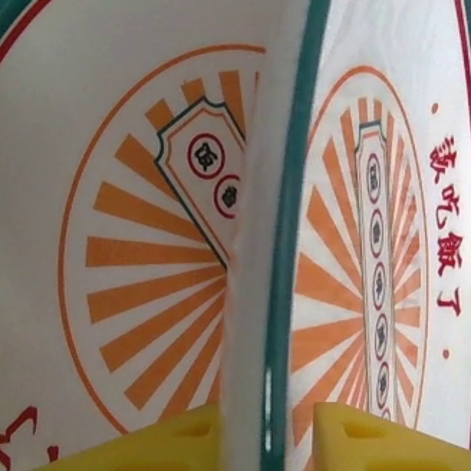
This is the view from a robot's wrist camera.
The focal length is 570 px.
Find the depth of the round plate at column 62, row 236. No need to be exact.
approximately 5 in
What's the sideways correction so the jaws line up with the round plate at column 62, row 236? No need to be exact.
left: 2 in
